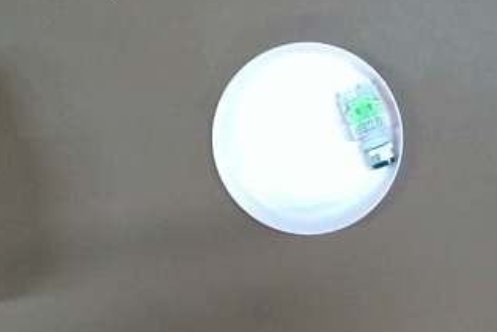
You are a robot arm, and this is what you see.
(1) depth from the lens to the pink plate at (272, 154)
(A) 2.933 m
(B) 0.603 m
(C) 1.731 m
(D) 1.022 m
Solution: B
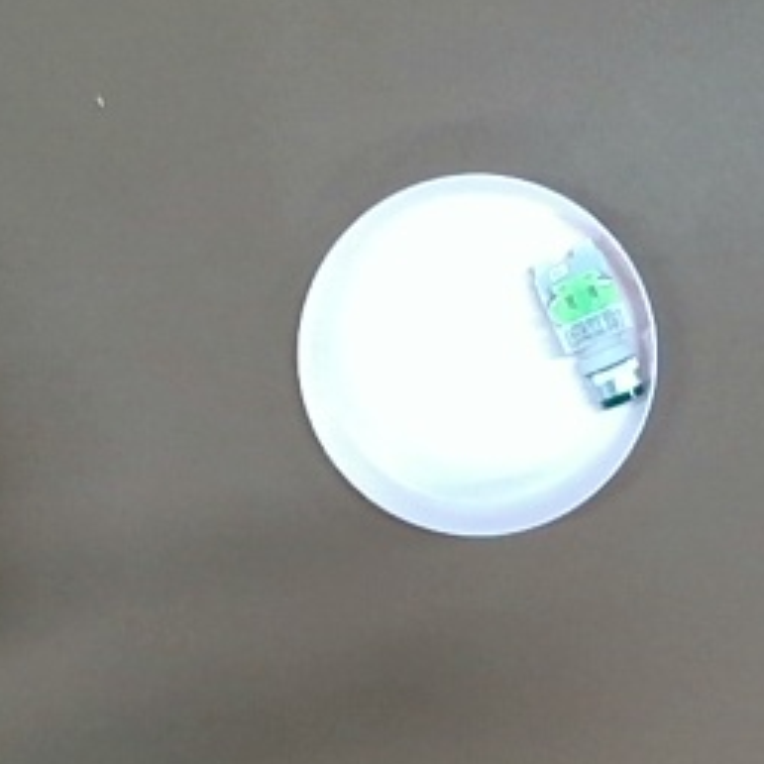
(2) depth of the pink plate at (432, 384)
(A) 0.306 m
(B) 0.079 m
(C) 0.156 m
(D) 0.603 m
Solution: D
